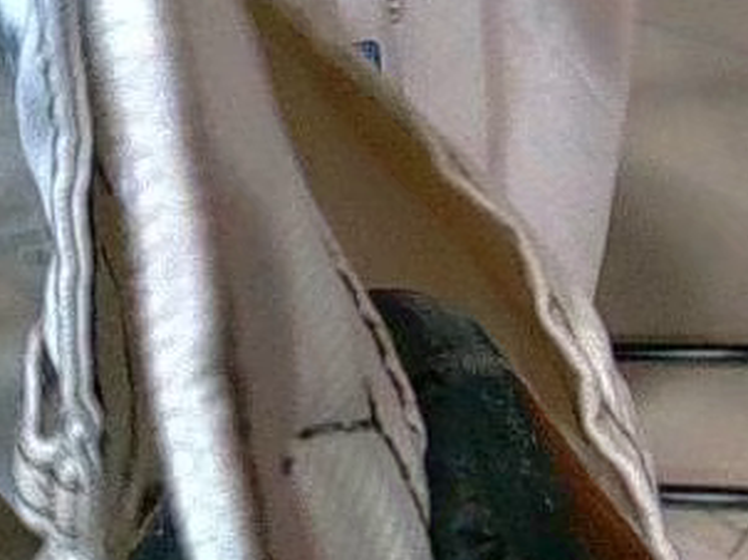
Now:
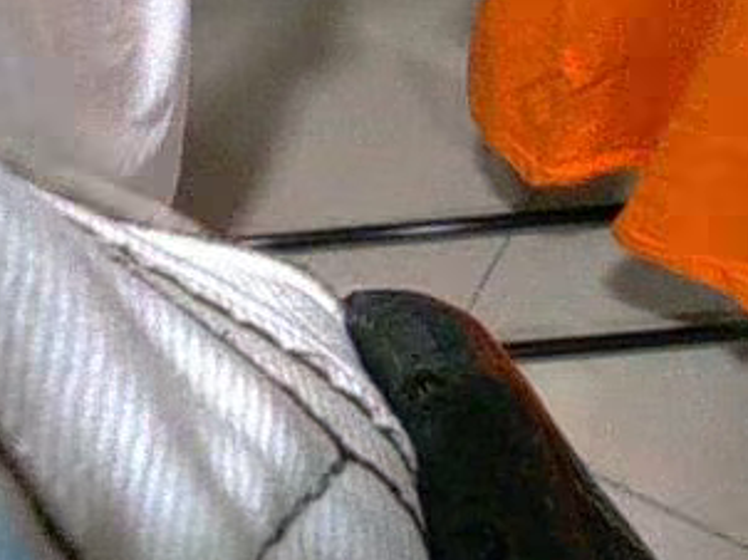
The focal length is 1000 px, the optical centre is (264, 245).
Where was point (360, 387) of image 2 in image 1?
on the gripper
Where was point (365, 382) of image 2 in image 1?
on the gripper
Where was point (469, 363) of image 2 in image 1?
on the gripper
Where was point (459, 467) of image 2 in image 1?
on the gripper
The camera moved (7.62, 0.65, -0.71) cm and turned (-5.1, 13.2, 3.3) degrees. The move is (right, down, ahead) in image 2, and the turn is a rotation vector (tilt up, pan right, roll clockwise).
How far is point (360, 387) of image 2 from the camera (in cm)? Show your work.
Match in image 1: it moves with the camera, so can't triangulate
Depth ≈ 7.1 cm
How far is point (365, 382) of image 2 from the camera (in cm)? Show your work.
Match in image 1: it moves with the camera, so can't triangulate
Depth ≈ 7.3 cm
